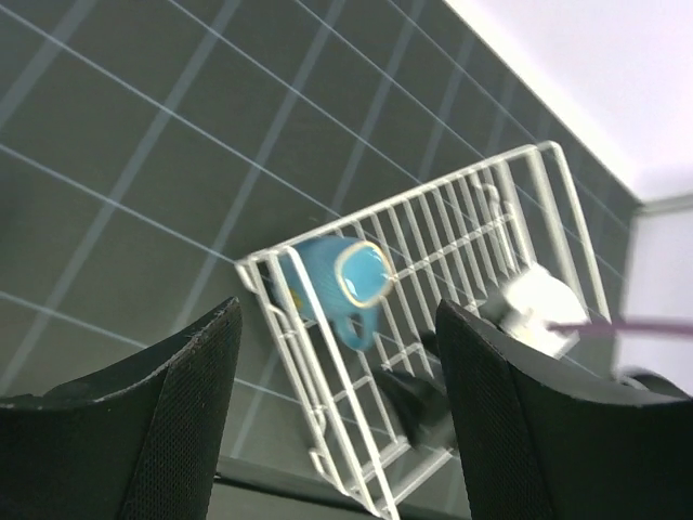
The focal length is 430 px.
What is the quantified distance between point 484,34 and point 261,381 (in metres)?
0.640

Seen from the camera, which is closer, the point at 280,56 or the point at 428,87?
the point at 280,56

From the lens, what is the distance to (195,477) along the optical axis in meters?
0.104

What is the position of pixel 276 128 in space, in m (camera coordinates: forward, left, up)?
(0.482, 0.081, 0.152)

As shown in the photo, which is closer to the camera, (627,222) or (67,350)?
(67,350)

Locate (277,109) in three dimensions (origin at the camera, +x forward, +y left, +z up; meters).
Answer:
(0.485, 0.080, 0.174)

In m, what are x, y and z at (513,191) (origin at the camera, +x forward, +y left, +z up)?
(0.688, -0.270, 0.116)

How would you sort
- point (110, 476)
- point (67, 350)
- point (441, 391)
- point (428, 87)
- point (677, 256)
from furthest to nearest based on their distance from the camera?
point (677, 256) → point (428, 87) → point (67, 350) → point (441, 391) → point (110, 476)

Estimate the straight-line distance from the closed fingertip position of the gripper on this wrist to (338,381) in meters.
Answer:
0.363

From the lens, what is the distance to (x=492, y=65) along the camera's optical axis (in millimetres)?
697

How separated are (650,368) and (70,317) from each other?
95.1 cm

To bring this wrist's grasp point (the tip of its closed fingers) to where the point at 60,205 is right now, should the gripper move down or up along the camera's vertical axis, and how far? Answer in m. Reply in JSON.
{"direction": "up", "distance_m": 0.068}

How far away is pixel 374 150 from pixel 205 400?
0.483m

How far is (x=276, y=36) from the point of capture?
0.494 metres

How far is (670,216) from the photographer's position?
914 mm

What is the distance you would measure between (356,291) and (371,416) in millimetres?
237

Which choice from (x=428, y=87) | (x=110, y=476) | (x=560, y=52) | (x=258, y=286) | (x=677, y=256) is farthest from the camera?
(x=677, y=256)

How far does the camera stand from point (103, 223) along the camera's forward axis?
15.07 inches

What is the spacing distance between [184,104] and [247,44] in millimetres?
107

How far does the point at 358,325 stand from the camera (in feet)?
1.327

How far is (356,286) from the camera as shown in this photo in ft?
1.118

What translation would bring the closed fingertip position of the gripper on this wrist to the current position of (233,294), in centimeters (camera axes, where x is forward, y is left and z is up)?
(29.0, 11.5, -1.5)

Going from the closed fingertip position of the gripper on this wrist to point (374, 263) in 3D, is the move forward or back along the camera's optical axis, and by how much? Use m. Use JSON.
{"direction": "forward", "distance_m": 0.202}

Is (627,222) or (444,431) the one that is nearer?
(444,431)

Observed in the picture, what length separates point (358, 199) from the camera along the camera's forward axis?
532 mm

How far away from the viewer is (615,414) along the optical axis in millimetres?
54

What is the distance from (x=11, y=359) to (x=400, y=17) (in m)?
0.607
